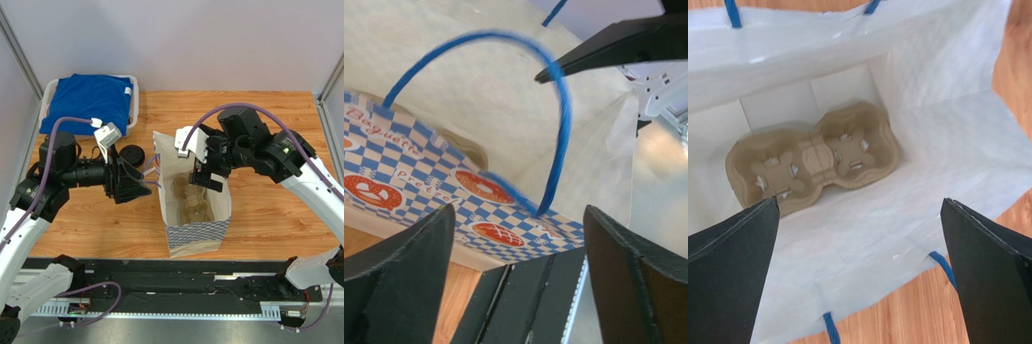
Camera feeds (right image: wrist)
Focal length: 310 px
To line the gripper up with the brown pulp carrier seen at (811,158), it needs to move 6.3 centimetres to the left.
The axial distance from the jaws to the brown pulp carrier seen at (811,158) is 17.6 centimetres.
